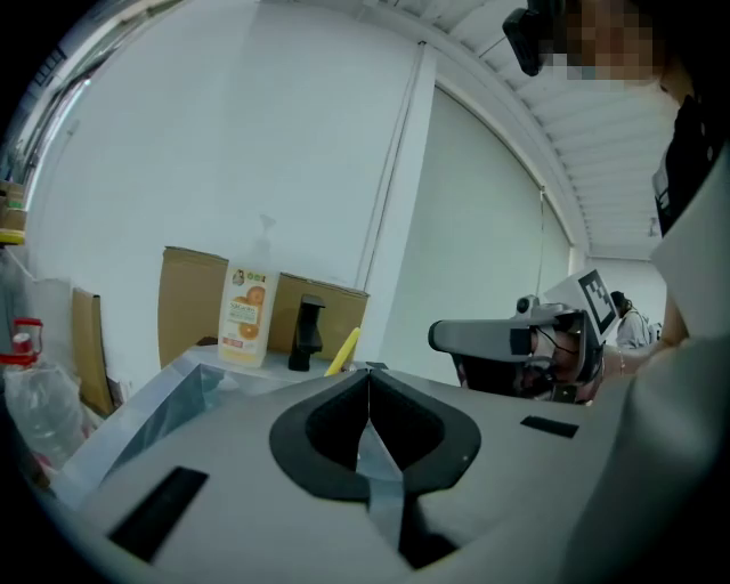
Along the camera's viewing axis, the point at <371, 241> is 518 mm out.
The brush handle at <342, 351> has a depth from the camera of 223 mm.
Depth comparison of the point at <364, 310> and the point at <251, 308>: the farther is the point at <364, 310>.
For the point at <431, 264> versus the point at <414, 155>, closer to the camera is the point at <414, 155>.
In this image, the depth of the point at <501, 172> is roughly 971 mm.
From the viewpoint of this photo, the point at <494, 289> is 993 mm away.
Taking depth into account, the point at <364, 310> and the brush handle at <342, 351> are 274 mm apart.
